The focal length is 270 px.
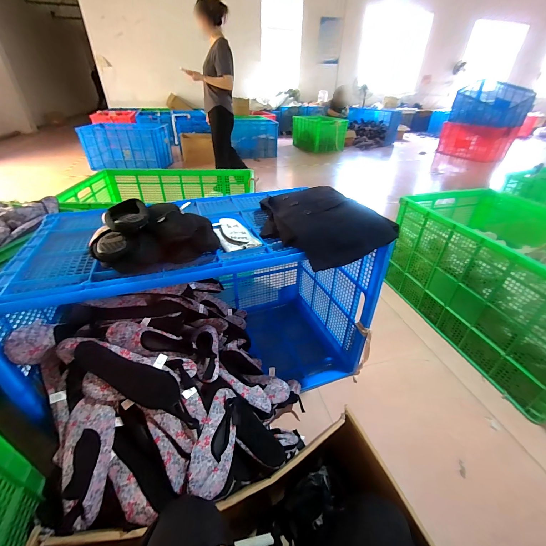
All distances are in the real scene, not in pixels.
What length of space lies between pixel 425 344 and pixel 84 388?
1379 mm

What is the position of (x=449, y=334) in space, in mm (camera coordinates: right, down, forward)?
(867, 303, 1322)

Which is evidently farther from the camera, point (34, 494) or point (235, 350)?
point (235, 350)

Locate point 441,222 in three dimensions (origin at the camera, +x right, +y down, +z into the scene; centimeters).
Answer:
(81.4, -24.2, 129.5)

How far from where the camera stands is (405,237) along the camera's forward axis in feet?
4.95

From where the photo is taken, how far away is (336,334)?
1.22 metres

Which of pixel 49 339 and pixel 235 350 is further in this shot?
pixel 235 350

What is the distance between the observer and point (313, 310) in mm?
1379

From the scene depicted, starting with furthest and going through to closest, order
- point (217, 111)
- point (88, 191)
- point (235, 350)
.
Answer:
1. point (217, 111)
2. point (88, 191)
3. point (235, 350)

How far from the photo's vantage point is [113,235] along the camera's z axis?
65.6 cm

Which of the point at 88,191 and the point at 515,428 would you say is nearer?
the point at 515,428

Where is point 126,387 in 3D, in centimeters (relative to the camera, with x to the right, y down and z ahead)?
(-35.4, 27.6, 64.8)

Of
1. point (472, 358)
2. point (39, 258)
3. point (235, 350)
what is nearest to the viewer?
point (39, 258)

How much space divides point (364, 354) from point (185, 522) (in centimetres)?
81.1

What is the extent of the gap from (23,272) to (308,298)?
110.0 centimetres

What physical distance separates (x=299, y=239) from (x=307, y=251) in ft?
0.14

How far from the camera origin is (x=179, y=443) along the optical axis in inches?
25.35

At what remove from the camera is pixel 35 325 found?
642 millimetres

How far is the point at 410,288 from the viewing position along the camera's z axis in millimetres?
1530

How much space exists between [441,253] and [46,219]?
1620 mm

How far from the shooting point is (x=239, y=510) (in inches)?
30.60

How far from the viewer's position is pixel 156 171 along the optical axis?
187.4cm

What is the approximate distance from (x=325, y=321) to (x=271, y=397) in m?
0.49
